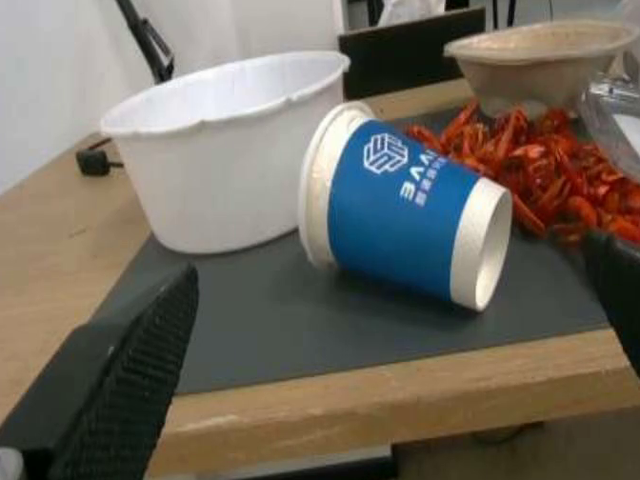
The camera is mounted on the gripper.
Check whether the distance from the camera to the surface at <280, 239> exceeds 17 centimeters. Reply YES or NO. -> YES
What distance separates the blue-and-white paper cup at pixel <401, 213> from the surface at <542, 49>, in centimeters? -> 38.2 centimeters
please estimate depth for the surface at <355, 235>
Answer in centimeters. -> 28.2 centimeters
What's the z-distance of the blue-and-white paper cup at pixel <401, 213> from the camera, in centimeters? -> 26.3 centimeters
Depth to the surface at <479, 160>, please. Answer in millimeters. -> 397 millimeters
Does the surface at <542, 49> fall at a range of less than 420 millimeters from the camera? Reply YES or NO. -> NO
